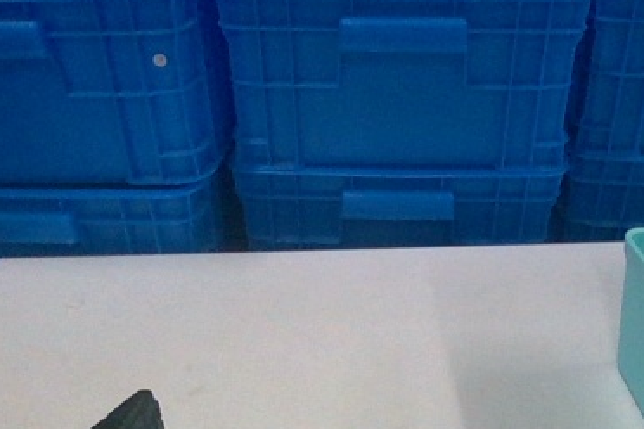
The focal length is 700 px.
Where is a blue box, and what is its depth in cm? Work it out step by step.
Position in the image: (298, 208)
Edges: (244, 208), (551, 208)
Apparent span = 551 - 244 = 307 px
Physical span: about 29.1 cm
Depth = focal length * physical span / apparent span = 700 * 29.1 / 307 = 66.4 cm
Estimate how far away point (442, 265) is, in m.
0.59
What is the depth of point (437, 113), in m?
0.61
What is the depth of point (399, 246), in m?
0.67
